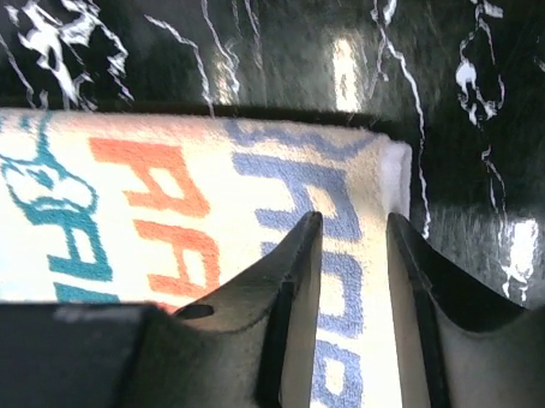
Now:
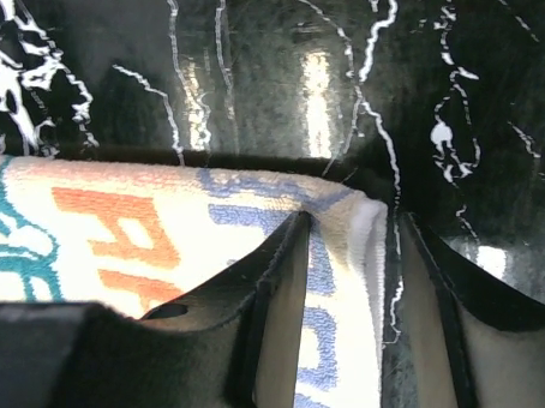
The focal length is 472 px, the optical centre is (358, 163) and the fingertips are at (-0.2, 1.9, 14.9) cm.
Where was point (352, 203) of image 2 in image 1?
[378, 147]
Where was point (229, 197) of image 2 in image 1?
[254, 146]
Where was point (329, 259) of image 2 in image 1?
[354, 209]
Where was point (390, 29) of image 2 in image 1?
out of view
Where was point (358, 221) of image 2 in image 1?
[383, 164]
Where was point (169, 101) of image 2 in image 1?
[199, 51]
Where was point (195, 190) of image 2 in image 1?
[222, 138]
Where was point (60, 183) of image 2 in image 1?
[97, 133]
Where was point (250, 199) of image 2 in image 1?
[273, 149]
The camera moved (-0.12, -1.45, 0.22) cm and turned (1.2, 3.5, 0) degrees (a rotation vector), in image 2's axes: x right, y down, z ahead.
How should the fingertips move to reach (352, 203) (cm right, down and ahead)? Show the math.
Same point in image 1: (378, 147)
Lens distortion: small
Without the rotation = (378, 147) rotated by (-1.2, -3.5, 0) degrees = (349, 157)
Disparity in y = 157 − 203 = -46 px
Pixels from centre = 157 − 163 = -6 px
Depth = (focal length × move down − pixels from centre × move ahead) / disparity = (472 × (-1.45) − (-6) × 0.22) / (-46) = (-684.4 − (-1.32)) / (-46) = -683.08 / (-46) = 14.8 cm
Right of the camera = (x − centre x) × depth / focal length = (352 − 358) × 14.8 / 472 = -0.2 cm
Down from the camera = (y − centre y) × depth / focal length = (203 − 163) × 14.8 / 472 = 1.3 cm
Offset = (right, down, depth) − fingertips = (-0.2, 1.3, 14.8) − (-0.2, 1.9, 14.9) = (0.0, -0.6, -0.1) cm
Between the fingers? yes
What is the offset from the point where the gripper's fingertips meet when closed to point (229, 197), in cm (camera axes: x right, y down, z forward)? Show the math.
Same point in image 1: (254, 146)
Lens distortion: small
Without the rotation = (254, 146) rotated by (-1.2, -3.5, 0) degrees = (223, 156)
Disparity in y = 156 − 197 = -41 px
Pixels from centre = 156 − 163 = -7 px
Depth = (focal length × move down − pixels from centre × move ahead) / disparity = (472 × (-1.45) − (-7) × 0.22) / (-41) = (-684.4 − (-1.54)) / (-41) = -682.86 / (-41) = 16.7 cm
Right of the camera = (x − centre x) × depth / focal length = (229 − 358) × 16.7 / 472 = -4.6 cm
Down from the camera = (y − centre y) × depth / focal length = (197 − 163) × 16.7 / 472 = 1.2 cm
Offset = (right, down, depth) − fingertips = (-4.6, 1.2, 16.7) − (-0.2, 1.9, 14.9) = (-4.4, -0.7, 1.8) cm
Between the fingers? no
